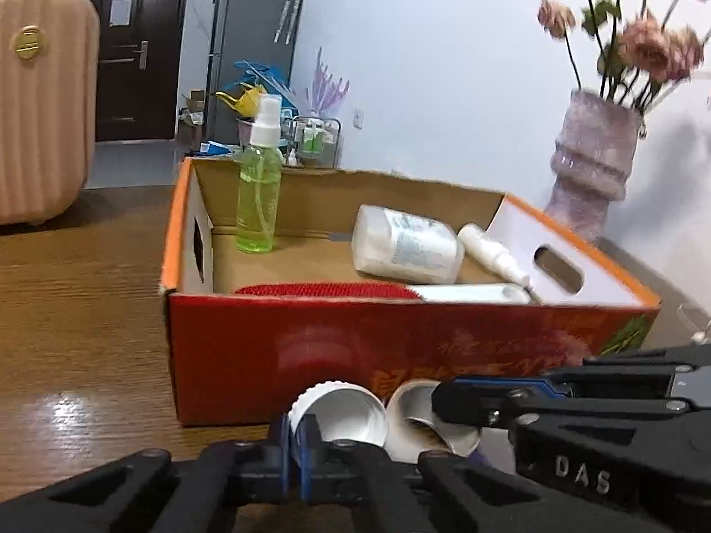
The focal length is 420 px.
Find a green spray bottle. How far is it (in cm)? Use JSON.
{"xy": [261, 158], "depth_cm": 30.2}
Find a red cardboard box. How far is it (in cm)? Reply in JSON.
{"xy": [242, 356], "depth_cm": 16.5}
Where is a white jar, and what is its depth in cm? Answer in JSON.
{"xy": [396, 244], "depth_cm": 31.0}
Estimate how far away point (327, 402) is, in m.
0.165
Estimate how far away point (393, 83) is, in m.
1.419
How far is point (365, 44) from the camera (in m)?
1.575
